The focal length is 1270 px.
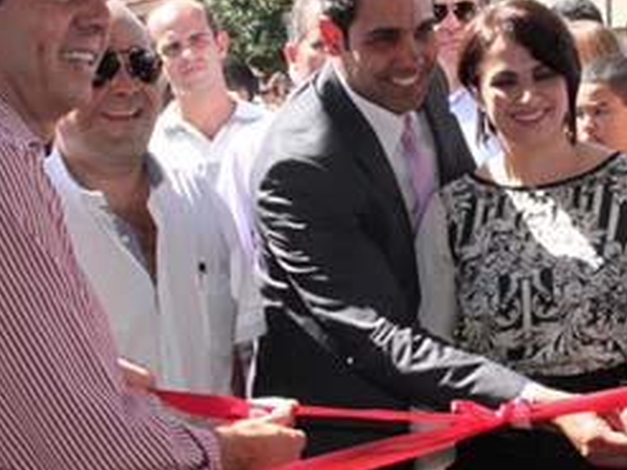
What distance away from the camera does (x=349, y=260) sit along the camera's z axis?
9.87ft

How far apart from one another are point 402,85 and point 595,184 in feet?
1.78

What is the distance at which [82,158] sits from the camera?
335 centimetres

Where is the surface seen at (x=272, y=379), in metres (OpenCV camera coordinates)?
(-0.10, 0.37, 3.26)

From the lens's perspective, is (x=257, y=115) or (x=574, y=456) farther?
(x=257, y=115)

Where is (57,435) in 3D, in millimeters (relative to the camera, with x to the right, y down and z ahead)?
(-376, 298, 1936)

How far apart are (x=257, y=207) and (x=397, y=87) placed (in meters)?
0.45

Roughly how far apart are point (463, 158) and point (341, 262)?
0.62 metres

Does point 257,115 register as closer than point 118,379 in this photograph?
No

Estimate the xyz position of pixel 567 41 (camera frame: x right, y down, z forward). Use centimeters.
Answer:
(63, -48, 315)

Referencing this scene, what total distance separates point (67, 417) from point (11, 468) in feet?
0.47

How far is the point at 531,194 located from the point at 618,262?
0.88ft

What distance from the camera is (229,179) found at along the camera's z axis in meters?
4.21

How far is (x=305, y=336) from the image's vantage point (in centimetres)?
316

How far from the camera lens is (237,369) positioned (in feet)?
14.1

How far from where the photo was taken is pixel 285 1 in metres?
36.7

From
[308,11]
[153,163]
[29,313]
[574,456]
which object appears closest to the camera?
[29,313]

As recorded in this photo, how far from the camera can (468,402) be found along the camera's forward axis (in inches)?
109

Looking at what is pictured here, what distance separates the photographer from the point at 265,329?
340cm

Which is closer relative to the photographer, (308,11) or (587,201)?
(587,201)

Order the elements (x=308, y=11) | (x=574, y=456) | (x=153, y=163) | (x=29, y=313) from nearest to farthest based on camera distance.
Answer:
1. (x=29, y=313)
2. (x=574, y=456)
3. (x=153, y=163)
4. (x=308, y=11)

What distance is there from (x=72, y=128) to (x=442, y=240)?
101cm

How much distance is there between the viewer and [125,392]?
206 cm
